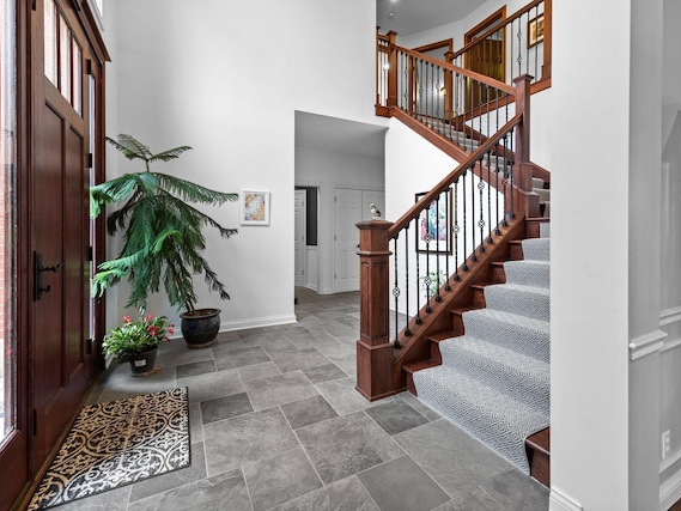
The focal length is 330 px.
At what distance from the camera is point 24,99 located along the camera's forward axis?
147 centimetres

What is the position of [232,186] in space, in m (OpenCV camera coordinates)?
(-1.29, -0.83, 3.92)

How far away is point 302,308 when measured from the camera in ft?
16.9

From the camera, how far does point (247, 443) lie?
1.75 m

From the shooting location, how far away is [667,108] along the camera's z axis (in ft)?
4.31

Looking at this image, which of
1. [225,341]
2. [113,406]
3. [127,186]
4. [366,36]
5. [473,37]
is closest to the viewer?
[113,406]

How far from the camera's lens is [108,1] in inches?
121

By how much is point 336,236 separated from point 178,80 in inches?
142

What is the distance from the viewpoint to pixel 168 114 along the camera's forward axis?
361 cm

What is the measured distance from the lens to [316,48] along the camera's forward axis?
431cm

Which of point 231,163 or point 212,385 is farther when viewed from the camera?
point 231,163

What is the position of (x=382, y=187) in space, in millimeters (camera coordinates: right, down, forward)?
(884, -1433, 6858)

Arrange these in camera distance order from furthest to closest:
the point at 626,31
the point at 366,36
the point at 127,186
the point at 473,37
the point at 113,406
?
the point at 473,37 → the point at 366,36 → the point at 127,186 → the point at 113,406 → the point at 626,31

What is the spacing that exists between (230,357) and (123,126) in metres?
2.64

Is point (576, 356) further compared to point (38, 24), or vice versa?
point (38, 24)

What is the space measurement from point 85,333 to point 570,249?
2.97 meters

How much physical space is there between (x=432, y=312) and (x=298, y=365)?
1.22 meters

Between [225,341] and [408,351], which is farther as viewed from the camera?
[225,341]

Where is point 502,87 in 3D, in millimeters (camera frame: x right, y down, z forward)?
(1914, -1983, 3854)

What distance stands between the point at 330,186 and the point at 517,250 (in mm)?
3984

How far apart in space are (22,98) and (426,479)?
8.13 ft

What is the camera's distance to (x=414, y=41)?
7174mm

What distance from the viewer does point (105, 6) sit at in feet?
9.88
